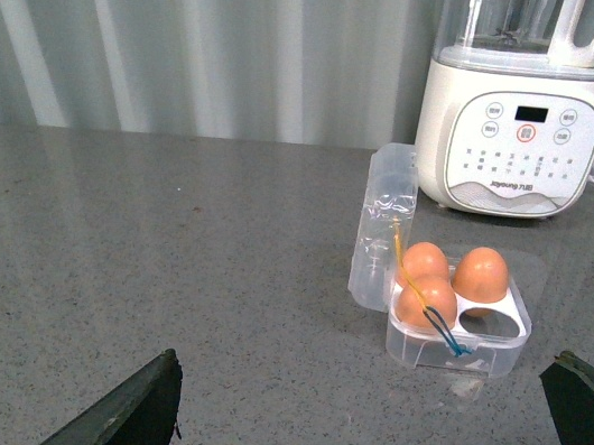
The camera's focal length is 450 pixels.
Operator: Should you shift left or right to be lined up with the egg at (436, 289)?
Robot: right
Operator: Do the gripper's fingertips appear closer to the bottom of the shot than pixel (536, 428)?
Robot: no
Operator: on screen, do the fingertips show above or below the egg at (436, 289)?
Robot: below
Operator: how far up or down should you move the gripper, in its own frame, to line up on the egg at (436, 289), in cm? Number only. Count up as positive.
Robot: -9.4
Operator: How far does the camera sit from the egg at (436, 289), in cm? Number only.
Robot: 30.8
